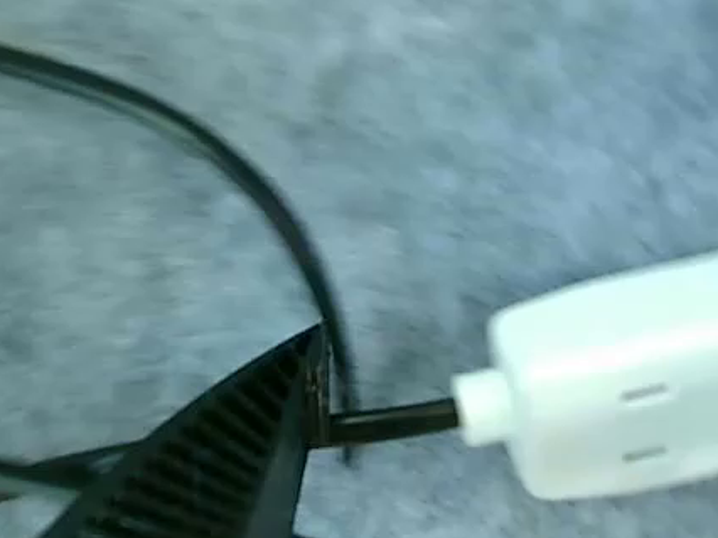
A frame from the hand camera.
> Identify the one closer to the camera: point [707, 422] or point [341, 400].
point [707, 422]
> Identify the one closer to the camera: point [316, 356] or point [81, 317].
point [316, 356]
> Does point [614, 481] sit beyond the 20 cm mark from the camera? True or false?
false
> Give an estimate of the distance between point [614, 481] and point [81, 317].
10.0 cm
